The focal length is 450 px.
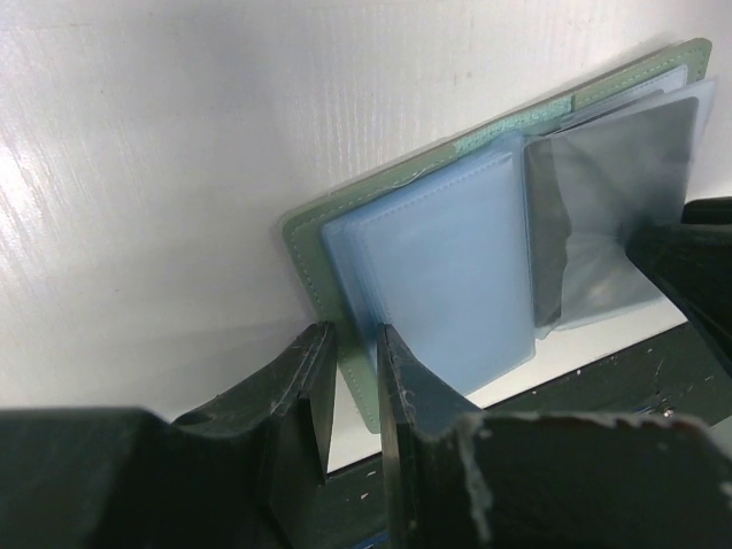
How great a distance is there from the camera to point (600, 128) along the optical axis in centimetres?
14.7

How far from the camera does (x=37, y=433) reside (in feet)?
0.11

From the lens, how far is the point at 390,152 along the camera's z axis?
0.13 metres

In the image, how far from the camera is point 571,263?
6.79 inches

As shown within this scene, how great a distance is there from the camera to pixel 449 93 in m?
0.13

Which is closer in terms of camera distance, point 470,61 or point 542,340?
point 470,61

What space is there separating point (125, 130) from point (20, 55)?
0.83 inches

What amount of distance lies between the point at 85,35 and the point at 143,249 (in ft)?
0.16

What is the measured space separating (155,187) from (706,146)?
21.3 centimetres

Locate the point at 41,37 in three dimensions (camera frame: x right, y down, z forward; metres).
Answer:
(-0.063, -0.046, 0.087)

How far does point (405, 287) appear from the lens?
145 mm

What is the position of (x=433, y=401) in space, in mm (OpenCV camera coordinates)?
(12, 23, 80)

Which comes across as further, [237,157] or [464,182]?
[464,182]

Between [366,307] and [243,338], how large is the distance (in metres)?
0.04

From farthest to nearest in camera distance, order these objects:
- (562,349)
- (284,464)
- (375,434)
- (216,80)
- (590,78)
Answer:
(562,349)
(375,434)
(590,78)
(216,80)
(284,464)

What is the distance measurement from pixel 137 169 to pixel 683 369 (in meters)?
0.33

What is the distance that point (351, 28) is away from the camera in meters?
0.11

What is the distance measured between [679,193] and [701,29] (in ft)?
0.18

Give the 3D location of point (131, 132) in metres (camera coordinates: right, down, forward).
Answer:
(-0.052, -0.032, 0.101)

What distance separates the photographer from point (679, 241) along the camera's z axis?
0.14 m

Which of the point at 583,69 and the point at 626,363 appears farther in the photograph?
the point at 626,363

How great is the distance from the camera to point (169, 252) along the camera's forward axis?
0.12 metres

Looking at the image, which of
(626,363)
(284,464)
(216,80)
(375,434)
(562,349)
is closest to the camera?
(284,464)
